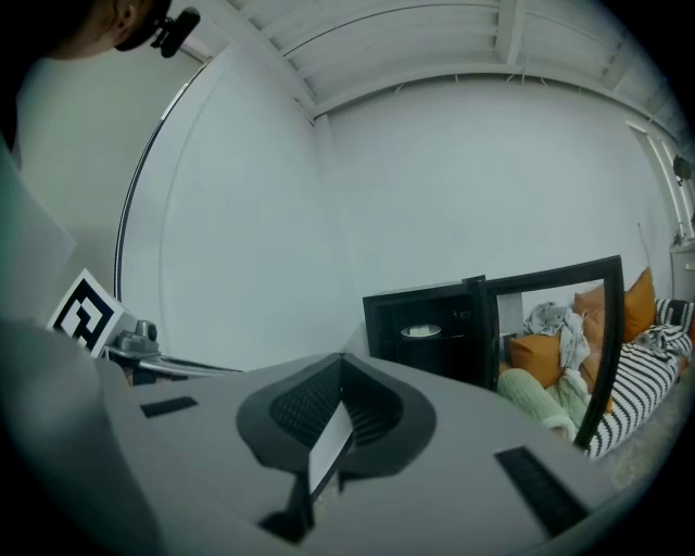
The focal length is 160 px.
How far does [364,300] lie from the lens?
0.53m

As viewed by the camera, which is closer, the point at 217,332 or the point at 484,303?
the point at 484,303

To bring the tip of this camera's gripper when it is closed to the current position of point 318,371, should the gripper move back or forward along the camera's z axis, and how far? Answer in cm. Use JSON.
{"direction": "back", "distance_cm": 2.5}

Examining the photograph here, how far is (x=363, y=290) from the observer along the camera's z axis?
1.01 m

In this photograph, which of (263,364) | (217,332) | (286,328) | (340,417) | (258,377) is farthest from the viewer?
(340,417)

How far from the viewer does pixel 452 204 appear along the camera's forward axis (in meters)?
0.83

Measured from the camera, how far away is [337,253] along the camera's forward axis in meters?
1.06

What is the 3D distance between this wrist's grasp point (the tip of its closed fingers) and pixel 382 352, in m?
0.48

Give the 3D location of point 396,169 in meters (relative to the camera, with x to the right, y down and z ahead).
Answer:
(0.328, -0.704, 0.960)

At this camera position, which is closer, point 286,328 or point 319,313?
point 286,328

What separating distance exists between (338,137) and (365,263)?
1.13 meters

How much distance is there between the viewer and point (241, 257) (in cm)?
53.3

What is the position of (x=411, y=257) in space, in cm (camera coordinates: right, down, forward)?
(36.8, -10.2, 91.5)

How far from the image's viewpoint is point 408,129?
93.0cm

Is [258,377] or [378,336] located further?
[378,336]

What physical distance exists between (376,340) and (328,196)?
101.3 centimetres

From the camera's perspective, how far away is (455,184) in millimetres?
817

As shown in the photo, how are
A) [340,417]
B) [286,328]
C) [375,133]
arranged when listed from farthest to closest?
[375,133] → [340,417] → [286,328]

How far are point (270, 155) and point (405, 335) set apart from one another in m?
1.08

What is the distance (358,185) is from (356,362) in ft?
3.87

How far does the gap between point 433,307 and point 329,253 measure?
70.5cm

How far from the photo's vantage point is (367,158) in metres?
1.04

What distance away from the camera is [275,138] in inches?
30.20

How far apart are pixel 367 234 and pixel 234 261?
76.1 cm

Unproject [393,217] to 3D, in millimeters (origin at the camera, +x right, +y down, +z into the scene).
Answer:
(283, -356, 960)

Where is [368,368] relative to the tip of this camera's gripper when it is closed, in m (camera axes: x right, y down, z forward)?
(0.019, 0.002, -0.019)

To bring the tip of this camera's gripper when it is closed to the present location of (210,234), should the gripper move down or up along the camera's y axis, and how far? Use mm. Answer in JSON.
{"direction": "up", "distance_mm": 189}
